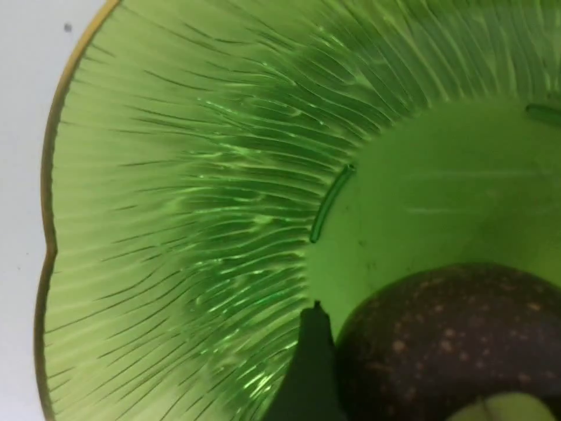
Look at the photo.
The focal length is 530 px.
[request] What's the distance to the spot at pixel (508, 65) from the camera position? Reply in plain English.
[reply] About 15.0 centimeters.
[request] depth from camera for the spot at pixel (440, 382)
Reply in plain English.
[reply] The spot at pixel (440, 382) sits about 9.3 centimeters away.
[request] What is the direct line distance between the spot at pixel (508, 65) and the spot at pixel (139, 379)? Reply in plain English.
[reply] It comes to 14.1 centimeters.
[request] What distance is there between the spot at pixel (325, 357) and the spot at pixel (171, 114)? Reply in plain English.
[reply] It comes to 9.4 centimeters.
[request] What's the camera's distance to the spot at pixel (499, 32)? Reply in plain English.
[reply] Roughly 14.5 centimeters.
